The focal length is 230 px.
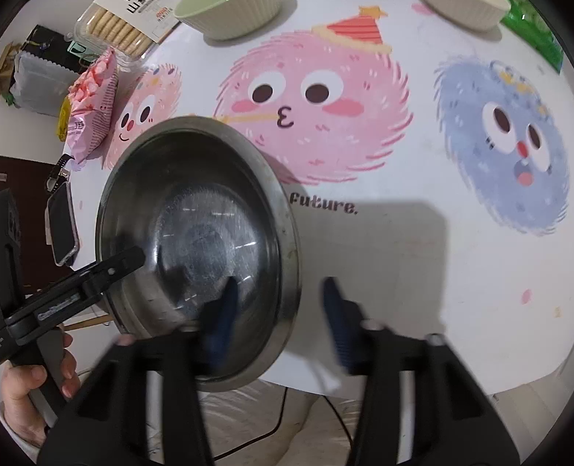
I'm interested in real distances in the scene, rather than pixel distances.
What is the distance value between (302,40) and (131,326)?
299 millimetres

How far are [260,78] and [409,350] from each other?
0.696 feet

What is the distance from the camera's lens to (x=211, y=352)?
0.225ft

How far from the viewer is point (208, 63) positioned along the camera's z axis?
0.584 feet

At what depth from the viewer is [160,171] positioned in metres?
0.155

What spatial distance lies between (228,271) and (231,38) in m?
0.240

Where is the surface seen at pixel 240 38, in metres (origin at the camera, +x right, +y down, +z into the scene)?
(-0.047, -0.204, 0.167)

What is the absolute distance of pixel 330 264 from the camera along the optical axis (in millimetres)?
147

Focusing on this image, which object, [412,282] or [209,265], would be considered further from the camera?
[209,265]

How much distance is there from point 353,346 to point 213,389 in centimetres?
10.0

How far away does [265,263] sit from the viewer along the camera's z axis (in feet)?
0.508

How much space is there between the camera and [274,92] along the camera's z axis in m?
0.157

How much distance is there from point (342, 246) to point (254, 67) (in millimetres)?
172

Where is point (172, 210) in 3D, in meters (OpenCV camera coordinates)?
(-0.099, -0.019, 0.177)

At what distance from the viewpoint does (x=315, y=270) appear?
150mm

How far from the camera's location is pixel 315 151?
14.9 cm

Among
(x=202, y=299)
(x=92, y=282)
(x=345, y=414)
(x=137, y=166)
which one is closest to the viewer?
(x=92, y=282)

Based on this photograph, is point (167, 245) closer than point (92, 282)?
No

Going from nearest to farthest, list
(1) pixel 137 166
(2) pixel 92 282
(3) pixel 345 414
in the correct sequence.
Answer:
(2) pixel 92 282
(1) pixel 137 166
(3) pixel 345 414

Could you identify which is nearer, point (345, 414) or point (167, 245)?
point (167, 245)

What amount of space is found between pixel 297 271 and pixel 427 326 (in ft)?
0.366

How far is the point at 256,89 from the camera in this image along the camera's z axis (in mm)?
162

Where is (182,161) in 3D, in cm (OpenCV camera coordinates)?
(-7.8, -5.3, 15.0)
